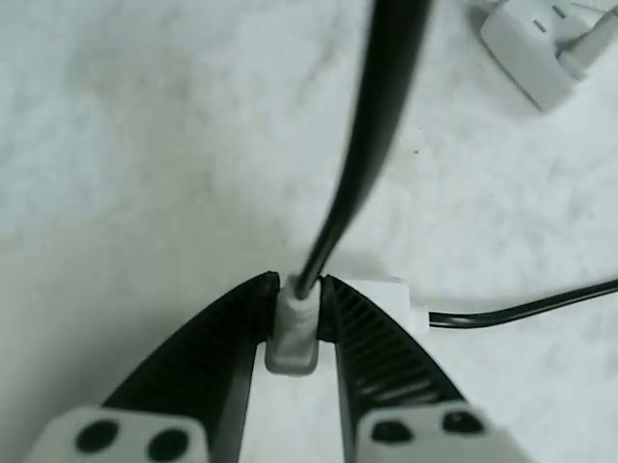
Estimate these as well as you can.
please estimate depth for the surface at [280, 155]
172 millimeters.
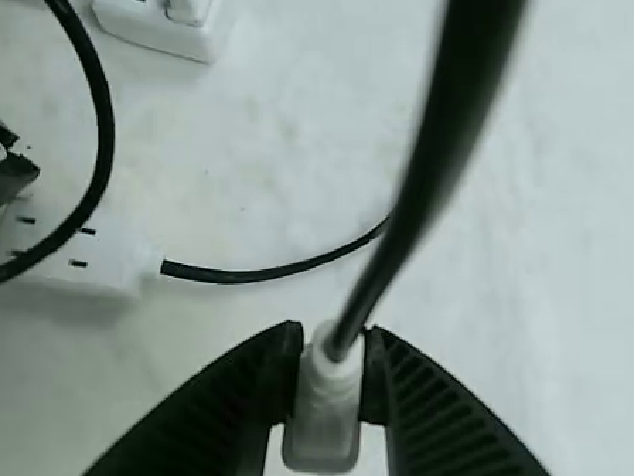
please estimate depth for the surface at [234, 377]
115 millimeters.
